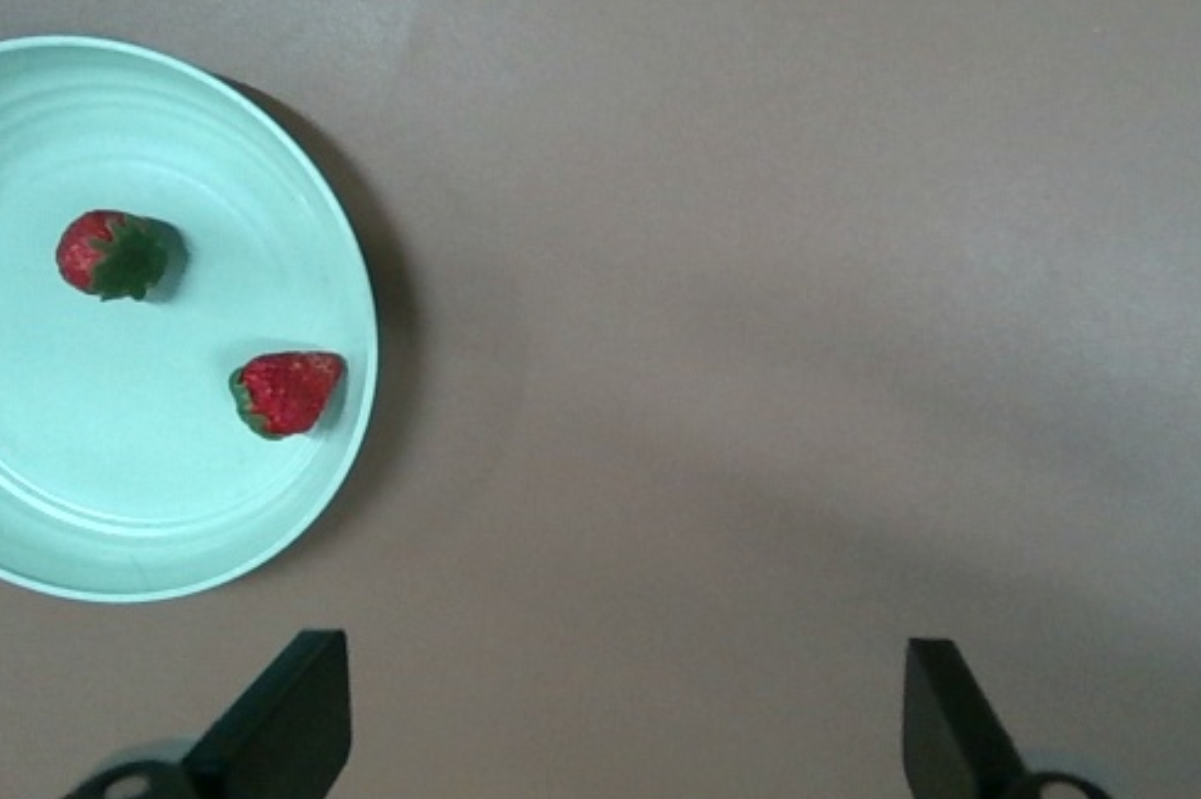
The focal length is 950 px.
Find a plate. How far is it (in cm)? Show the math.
Location: (81, 459)
Edge pixels: (138, 47), (138, 600)
Apparent size = 600 - 47 = 553 px
Actual size ≈ 19.5 cm
Distance from the camera = focal length * actual size / apparent size = 950 * 19.5 / 553 = 33.5 cm
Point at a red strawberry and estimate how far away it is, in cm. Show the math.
Location: (281, 390)
Edge pixels: (285, 354), (293, 432)
Apparent size = sqrt((293 - 285)^2 + (432 - 354)^2) = 78 px
Actual size ≈ 2.7 cm
Distance from the camera = focal length * actual size / apparent size = 950 * 2.7 / 78 = 32.9 cm
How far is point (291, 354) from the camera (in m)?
0.330
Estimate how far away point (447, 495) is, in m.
0.358
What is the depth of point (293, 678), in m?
0.131
